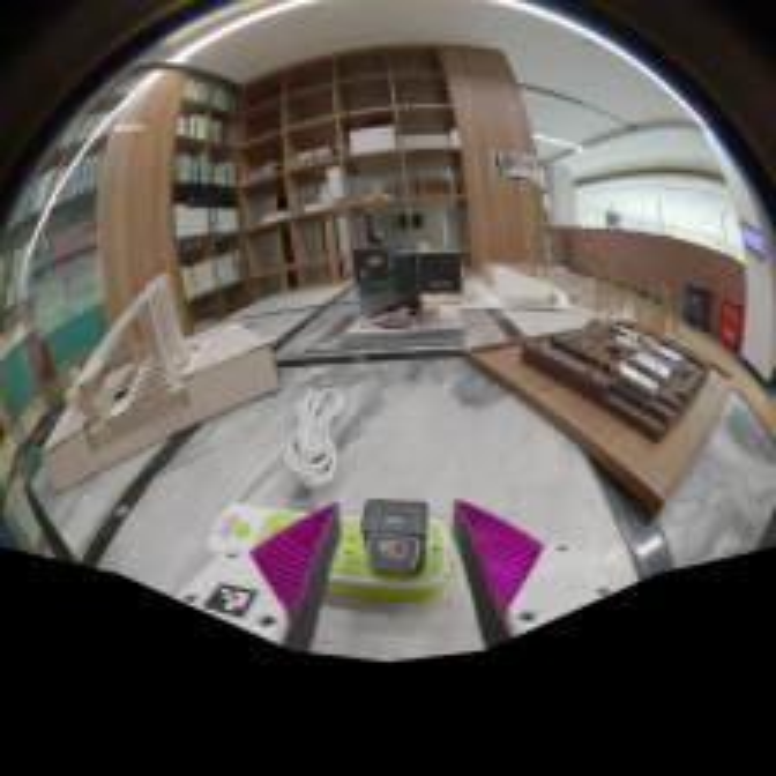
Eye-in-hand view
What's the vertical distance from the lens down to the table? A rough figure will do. 0.22 meters
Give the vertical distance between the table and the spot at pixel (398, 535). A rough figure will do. 0.08 meters
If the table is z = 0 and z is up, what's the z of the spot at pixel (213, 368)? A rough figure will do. 0.08 meters
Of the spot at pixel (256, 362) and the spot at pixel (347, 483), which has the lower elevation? the spot at pixel (347, 483)
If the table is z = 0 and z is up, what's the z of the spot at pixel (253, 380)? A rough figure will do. 0.03 meters
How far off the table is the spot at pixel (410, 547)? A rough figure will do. 0.07 meters
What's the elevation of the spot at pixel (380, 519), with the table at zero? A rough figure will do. 0.08 meters
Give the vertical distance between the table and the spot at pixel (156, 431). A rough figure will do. 0.02 meters
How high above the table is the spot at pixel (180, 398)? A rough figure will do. 0.05 meters
